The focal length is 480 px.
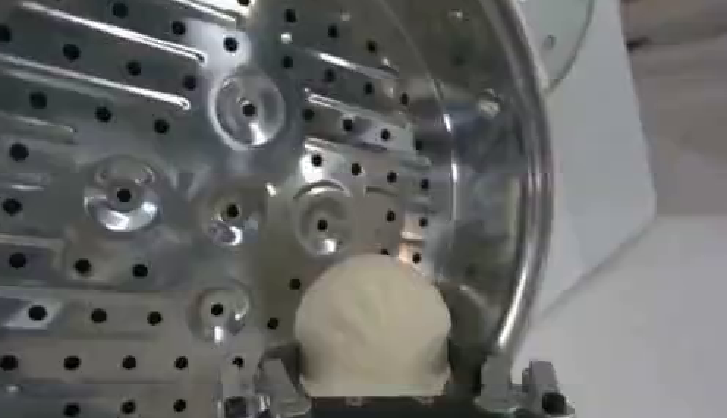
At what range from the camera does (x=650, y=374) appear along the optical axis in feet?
1.440

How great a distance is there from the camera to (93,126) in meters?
0.211

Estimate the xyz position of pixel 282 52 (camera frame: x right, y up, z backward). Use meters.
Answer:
(-0.042, 0.080, -0.249)

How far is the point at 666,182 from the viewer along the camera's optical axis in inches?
26.95

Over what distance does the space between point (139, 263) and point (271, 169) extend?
0.079 m

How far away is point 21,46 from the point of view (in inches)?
7.74

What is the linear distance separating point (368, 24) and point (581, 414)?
389 mm

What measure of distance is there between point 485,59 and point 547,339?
1.304 feet

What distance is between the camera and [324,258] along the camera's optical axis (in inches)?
10.50

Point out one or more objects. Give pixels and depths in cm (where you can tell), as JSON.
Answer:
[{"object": "perforated tray", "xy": [103, 211], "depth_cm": 21.4}, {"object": "bun", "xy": [371, 326]}]

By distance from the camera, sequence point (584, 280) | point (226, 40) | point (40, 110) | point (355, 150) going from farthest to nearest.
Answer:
point (584, 280)
point (355, 150)
point (226, 40)
point (40, 110)

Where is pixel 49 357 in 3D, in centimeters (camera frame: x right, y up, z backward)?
(-14.0, -6.6, -20.4)

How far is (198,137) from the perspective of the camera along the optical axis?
23.2 cm

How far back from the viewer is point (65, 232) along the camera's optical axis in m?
0.207

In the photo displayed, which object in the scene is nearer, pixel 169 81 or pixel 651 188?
pixel 169 81

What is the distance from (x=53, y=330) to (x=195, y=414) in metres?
0.077

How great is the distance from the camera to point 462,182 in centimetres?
28.5

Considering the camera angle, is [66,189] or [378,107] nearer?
[66,189]
